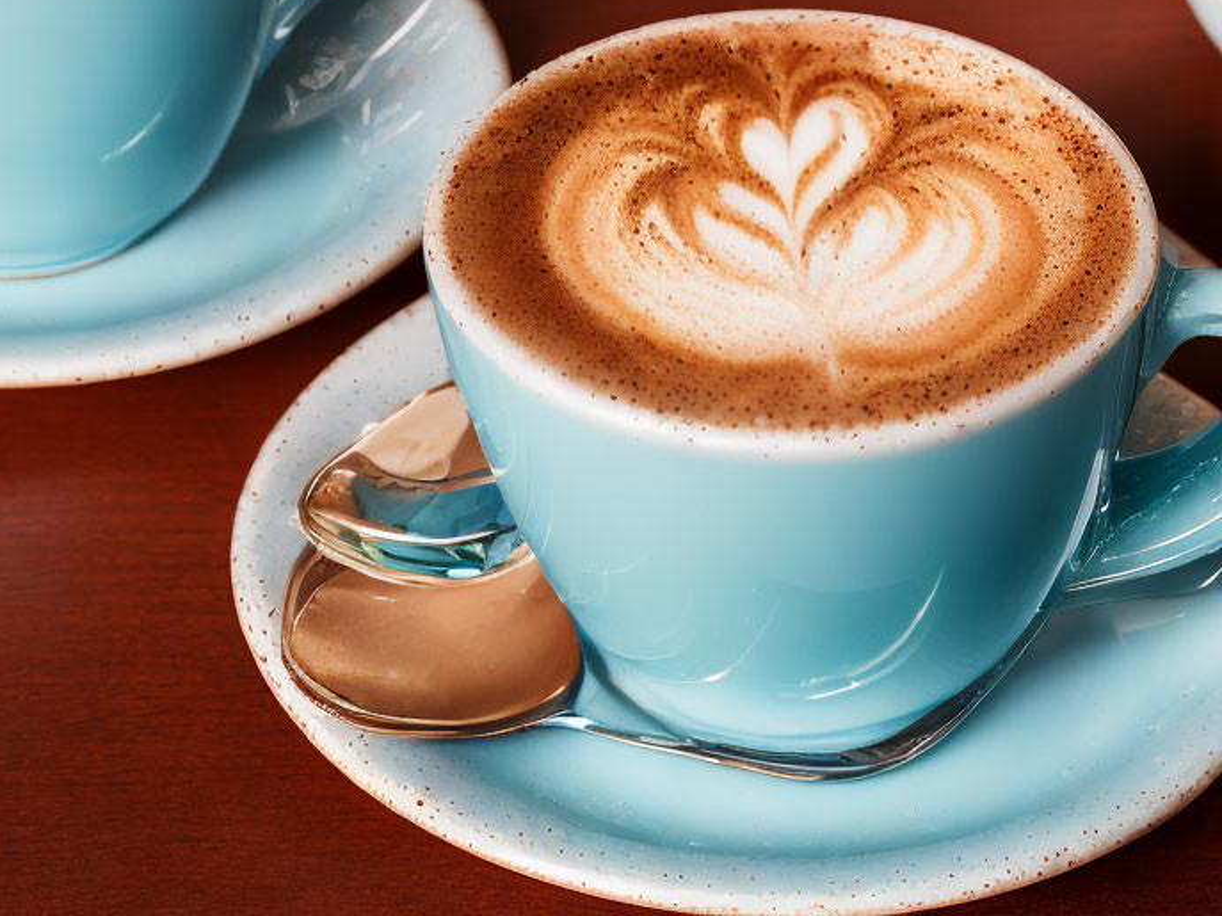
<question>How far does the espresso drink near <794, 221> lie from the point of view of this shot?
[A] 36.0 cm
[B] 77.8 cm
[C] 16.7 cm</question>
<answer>[A] 36.0 cm</answer>
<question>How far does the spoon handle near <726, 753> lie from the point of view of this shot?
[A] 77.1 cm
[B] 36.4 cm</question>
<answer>[B] 36.4 cm</answer>
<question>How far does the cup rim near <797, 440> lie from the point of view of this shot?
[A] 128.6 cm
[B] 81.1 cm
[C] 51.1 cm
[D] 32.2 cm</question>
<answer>[D] 32.2 cm</answer>
